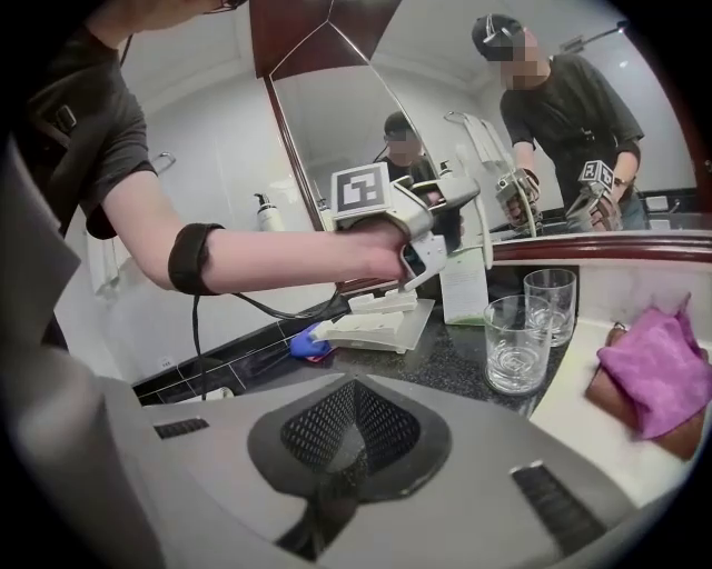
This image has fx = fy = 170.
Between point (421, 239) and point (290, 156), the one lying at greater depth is point (290, 156).
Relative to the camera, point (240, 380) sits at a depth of 49.4 cm.
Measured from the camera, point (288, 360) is 43.5 cm away.
